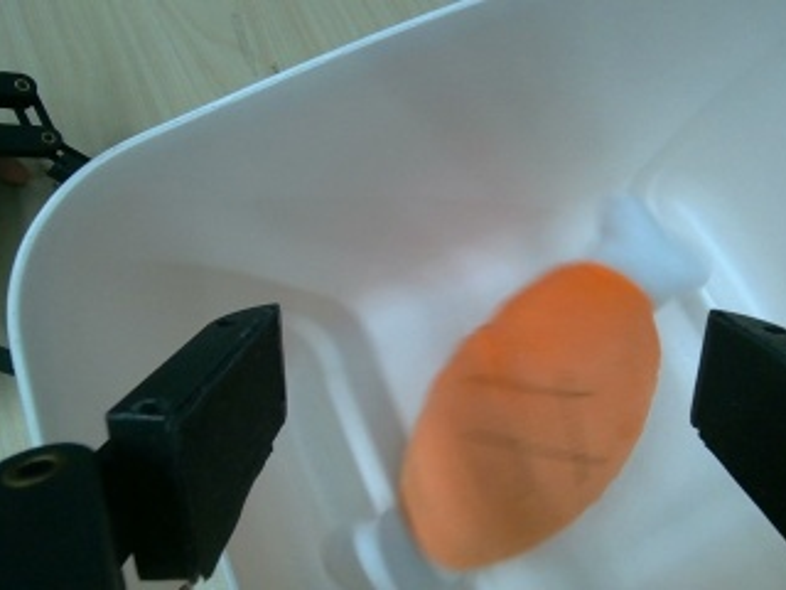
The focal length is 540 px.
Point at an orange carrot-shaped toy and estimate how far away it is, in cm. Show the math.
Location: (539, 411)
Edge pixels: (430, 553), (632, 284)
Apparent size = √((632 - 430)² + (553 - 284)²) = 336 px
Real size ≈ 12.9 cm
Distance from the camera = focal length · real size / apparent size = 540 · 12.9 / 336 = 20.7 cm
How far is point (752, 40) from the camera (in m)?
0.19
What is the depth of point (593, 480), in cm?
19.9
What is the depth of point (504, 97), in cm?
16.9
